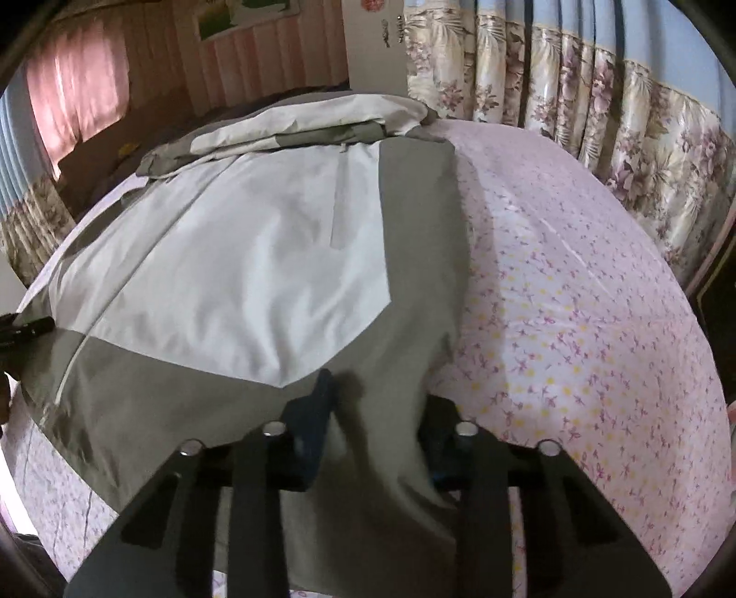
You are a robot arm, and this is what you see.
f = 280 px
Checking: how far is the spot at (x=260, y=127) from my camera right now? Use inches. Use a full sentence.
In camera coordinates, the spot at (x=260, y=127) has a depth of 11.6 inches.
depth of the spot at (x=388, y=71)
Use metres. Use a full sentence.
In camera coordinates, the spot at (x=388, y=71) has a depth of 1.803 metres.
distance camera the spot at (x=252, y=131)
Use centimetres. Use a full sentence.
The z-distance from the camera to the spot at (x=252, y=131) is 29.8 centimetres.
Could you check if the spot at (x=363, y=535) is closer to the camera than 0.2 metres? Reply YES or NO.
YES
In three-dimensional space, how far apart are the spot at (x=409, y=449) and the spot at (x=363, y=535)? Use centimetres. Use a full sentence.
The estimated distance from the spot at (x=363, y=535) to the spot at (x=409, y=449) is 3.7 centimetres.
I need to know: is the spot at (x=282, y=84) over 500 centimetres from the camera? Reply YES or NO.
NO
